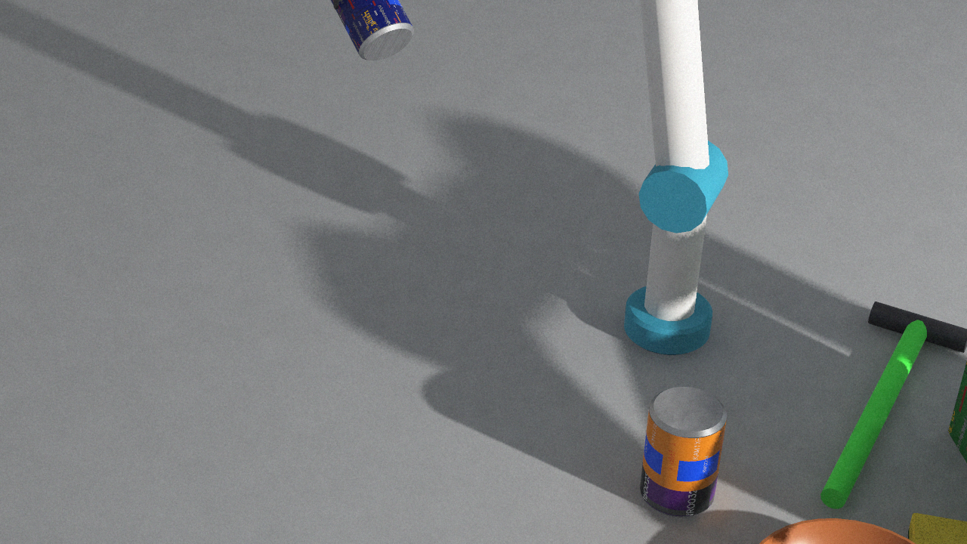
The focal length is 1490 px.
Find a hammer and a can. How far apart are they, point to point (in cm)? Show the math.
Hammer: pixel (887, 390), depth ≈ 158.8 cm
Can: pixel (682, 451), depth ≈ 140.5 cm
Difference in the image plane ≈ 24.6 cm
Depth difference = 158.8 − 140.5 = 18.3 cm
Total distance = √(difference in the image plane² + depth difference²) = √(24.6² + 18.3²) = 30.7 cm
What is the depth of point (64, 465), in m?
1.50
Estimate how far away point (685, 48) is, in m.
1.49
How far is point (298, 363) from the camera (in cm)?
164.1
